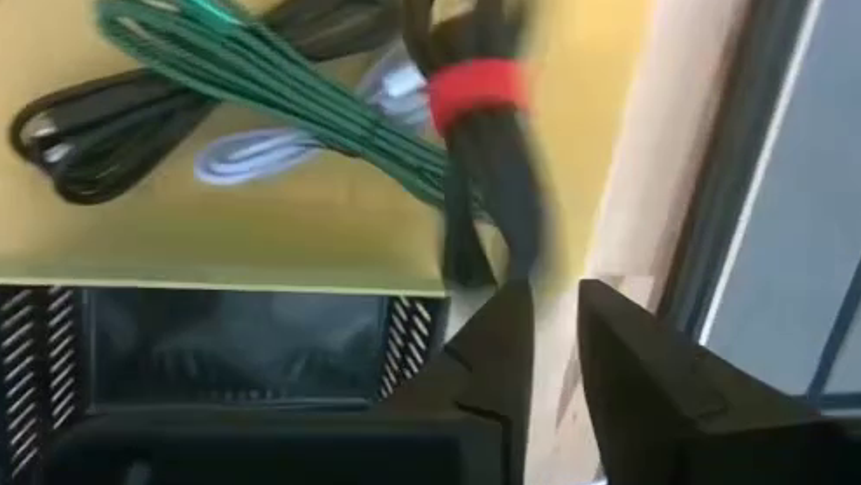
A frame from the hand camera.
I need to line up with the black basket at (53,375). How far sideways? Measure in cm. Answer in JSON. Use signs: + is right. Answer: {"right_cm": -18.2}
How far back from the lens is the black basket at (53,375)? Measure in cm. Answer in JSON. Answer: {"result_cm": 21.3}
